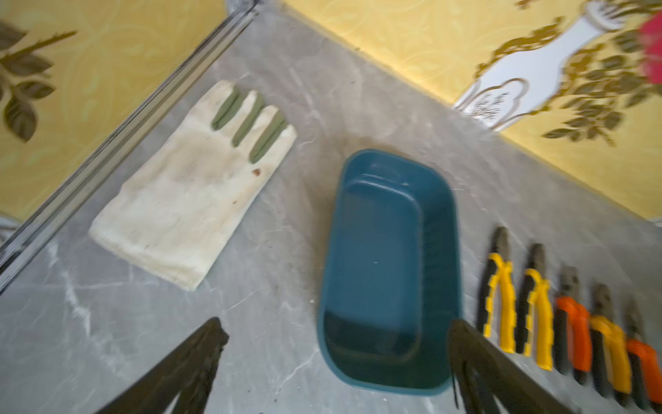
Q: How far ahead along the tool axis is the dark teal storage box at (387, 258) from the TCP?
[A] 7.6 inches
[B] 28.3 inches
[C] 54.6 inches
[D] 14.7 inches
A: A
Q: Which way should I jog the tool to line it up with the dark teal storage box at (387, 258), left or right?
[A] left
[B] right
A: B
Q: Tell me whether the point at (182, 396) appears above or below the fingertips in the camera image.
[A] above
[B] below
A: B
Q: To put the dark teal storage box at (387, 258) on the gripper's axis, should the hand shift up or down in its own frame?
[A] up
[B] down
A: B
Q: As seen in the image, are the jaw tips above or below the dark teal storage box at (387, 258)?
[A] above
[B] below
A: B
